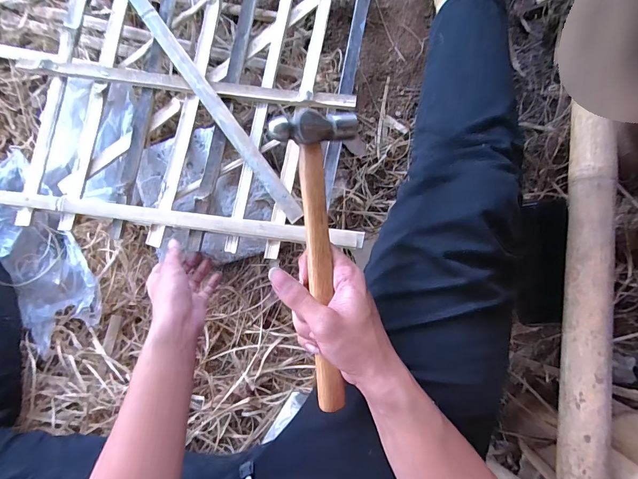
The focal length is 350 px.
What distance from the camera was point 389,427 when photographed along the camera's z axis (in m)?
0.288

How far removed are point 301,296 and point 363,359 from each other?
0.228ft

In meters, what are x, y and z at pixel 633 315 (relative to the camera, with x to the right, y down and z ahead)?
(0.468, 0.112, 0.514)

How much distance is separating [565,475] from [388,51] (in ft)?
1.976

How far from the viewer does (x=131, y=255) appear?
597 millimetres

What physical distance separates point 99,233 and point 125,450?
404mm

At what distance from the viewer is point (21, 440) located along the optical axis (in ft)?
1.400

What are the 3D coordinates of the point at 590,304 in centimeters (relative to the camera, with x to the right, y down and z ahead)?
(26.3, 6.3, 33.4)

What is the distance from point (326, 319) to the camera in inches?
10.55

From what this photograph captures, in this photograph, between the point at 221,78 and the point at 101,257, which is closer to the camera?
the point at 221,78

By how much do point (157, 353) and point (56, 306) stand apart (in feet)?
1.160

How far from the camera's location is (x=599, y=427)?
314 millimetres

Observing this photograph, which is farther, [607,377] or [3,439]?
[3,439]

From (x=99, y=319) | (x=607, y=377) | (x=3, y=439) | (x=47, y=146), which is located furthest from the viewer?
(x=99, y=319)

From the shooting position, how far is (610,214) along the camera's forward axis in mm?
346

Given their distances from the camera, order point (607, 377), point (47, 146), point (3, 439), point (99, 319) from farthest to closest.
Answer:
point (99, 319) > point (47, 146) > point (3, 439) > point (607, 377)

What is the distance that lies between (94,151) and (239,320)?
352mm

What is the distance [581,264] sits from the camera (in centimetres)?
34.7

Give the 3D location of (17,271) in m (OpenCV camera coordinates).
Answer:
(-0.510, 0.054, 0.585)

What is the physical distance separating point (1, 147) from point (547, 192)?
2.992 ft

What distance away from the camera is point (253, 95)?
0.511 metres

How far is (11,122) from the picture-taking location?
619mm
